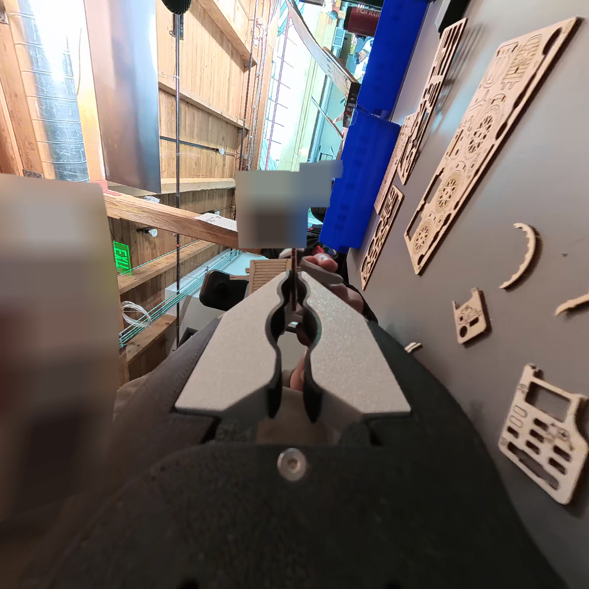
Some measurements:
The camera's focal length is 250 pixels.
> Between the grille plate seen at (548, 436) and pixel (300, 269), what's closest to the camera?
the grille plate seen at (548, 436)
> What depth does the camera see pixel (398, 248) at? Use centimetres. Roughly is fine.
32 cm
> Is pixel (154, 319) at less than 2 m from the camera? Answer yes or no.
no
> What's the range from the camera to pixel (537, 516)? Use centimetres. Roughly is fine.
9 cm
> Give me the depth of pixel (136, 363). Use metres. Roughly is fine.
4.06 m
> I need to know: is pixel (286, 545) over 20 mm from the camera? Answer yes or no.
yes
